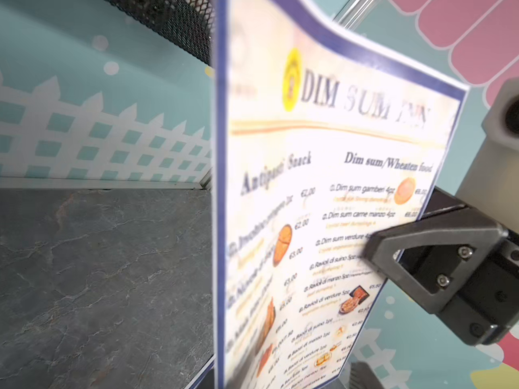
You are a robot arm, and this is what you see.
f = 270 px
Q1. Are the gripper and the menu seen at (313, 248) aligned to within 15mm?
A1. No

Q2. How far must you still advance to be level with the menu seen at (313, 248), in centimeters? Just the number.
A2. 4.5

